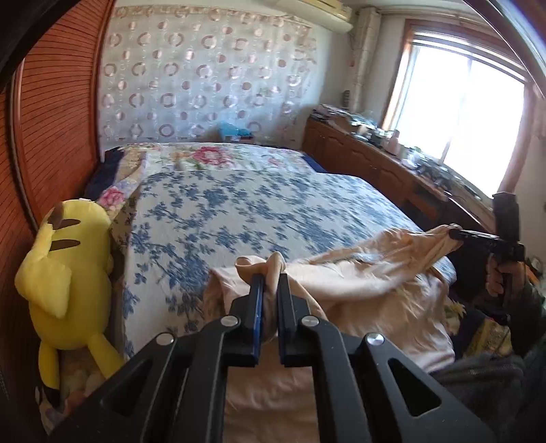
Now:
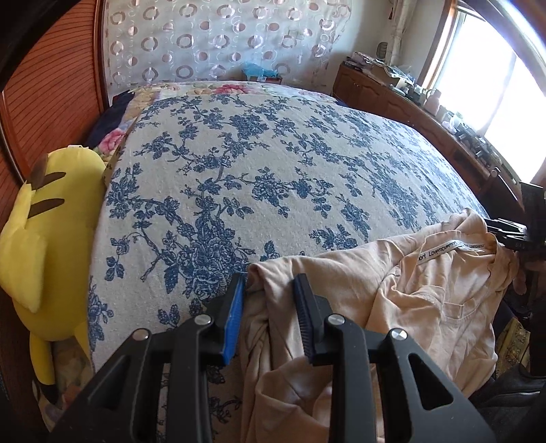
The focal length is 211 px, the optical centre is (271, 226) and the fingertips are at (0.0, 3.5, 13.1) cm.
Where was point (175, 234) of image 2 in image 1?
[174, 263]
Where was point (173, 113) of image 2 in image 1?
[165, 187]
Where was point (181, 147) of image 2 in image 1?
[173, 213]
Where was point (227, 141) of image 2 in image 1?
[201, 210]
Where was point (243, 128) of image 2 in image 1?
[212, 199]
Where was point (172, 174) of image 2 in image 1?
[170, 231]
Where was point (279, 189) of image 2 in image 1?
[231, 239]
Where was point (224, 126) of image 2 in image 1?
[199, 199]
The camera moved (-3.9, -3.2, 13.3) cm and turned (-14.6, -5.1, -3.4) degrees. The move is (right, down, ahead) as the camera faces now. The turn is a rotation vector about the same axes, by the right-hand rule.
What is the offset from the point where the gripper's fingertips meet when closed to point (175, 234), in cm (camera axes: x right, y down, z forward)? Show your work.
Same point in image 1: (174, 263)
Lens distortion: too large to triangulate
Depth ≈ 14.0 cm
Right of the camera ≈ -6.8 cm
Down from the camera ≈ 0.6 cm
From the fingertips = (right, down, depth) - fingertips = (-6.8, 0.6, 14.0) - (0.0, 3.5, 13.1) = (-6.8, -2.9, 0.9) cm
Is that point where the fingertips would close? no
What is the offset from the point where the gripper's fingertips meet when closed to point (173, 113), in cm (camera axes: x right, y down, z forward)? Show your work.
Same point in image 1: (165, 187)
Lens distortion: too large to triangulate
Depth ≈ 24.5 cm
Right of the camera ≈ -14.0 cm
Down from the camera ≈ -16.1 cm
From the fingertips = (right, down, depth) - fingertips = (-14.0, -16.1, 24.5) - (0.0, 3.5, 13.1) = (-14.0, -19.6, 11.4) cm
Is that point where the fingertips would close? no
